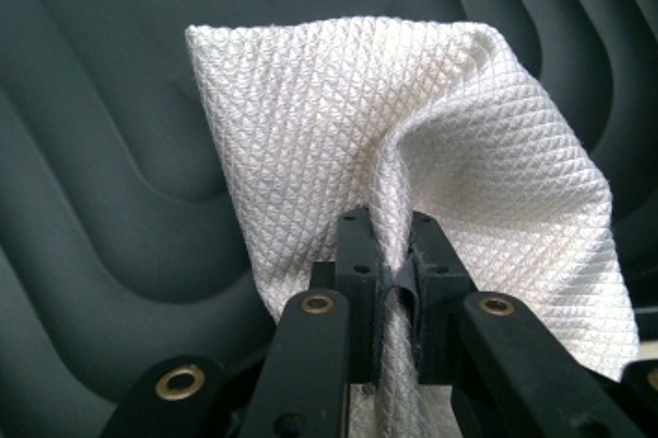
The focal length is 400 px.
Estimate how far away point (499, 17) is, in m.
0.210
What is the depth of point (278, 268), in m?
0.129
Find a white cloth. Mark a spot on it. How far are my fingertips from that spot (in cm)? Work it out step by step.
Where the fingertips would meet: at (383, 249), depth: about 11.4 cm
White cloth: at (386, 115), depth: about 12.1 cm
Ahead = object depth - fingertip depth = 12.1 - 11.4 = 0.7 cm
Right of the fingertips: about 0.1 cm
Down from the fingertips: about -4.0 cm
Straight-line distance = sqrt(ahead^2 + right^2 + down^2) = sqrt(0.7^2 + 0.1^2 + (-4.0)^2) = 4.1 cm
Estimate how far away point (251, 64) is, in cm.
11.5
